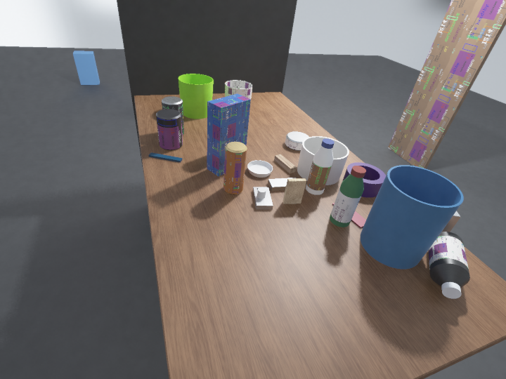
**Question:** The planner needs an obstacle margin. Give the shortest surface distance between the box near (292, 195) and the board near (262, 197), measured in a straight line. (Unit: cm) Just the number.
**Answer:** 3.3

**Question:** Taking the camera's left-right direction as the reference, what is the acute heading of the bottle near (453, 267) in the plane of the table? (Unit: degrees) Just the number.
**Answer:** 65

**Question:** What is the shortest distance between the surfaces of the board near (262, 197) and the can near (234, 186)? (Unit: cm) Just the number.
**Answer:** 2.7

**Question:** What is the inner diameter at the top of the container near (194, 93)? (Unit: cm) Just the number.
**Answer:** 12.5

